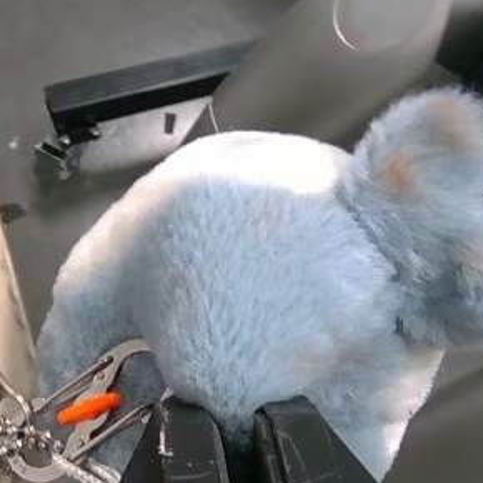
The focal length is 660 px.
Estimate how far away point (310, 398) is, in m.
0.096
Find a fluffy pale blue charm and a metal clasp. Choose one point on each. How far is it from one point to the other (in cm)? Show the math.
Fluffy pale blue charm: pixel (277, 263), depth ~ 9.3 cm
Metal clasp: pixel (29, 428), depth ~ 11.2 cm
Difference across the image ~ 4.7 cm
Depth difference = 11.2 - 9.3 = 1.9 cm
Straight-line distance = sqrt(difference across the image**2 + depth difference**2) = sqrt(4.7**2 + 1.9**2) = 5.1 cm
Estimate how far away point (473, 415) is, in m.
0.310
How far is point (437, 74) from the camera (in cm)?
32.6
